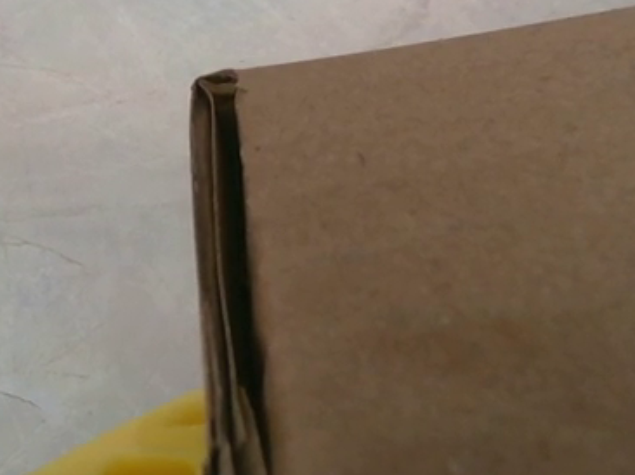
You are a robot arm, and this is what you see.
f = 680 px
- What's the distance to pixel (x=52, y=416) from the camera position? No need to be exact.
- 22 centimeters
- Say whether pixel (x=528, y=16) is located less than 10 centimeters from the camera that shot this. Write 1 for yes and 0 for no.
- 0
- What's the distance between pixel (x=35, y=201) and pixel (x=32, y=408)? No need to be exact.
- 9 centimeters
- what is distance of pixel (x=94, y=252) to the camera
No need to be exact.
- 26 centimeters
- What is the direct line distance between pixel (x=621, y=2) and pixel (x=94, y=252)? No need to be exact.
- 26 centimeters
- what is distance between pixel (x=148, y=99) and pixel (x=52, y=416)
No need to be exact.
- 15 centimeters
- depth from camera for pixel (x=148, y=99)
No need to be exact.
- 30 centimeters
- distance from camera to pixel (x=35, y=201)? No need to be exact.
- 27 centimeters
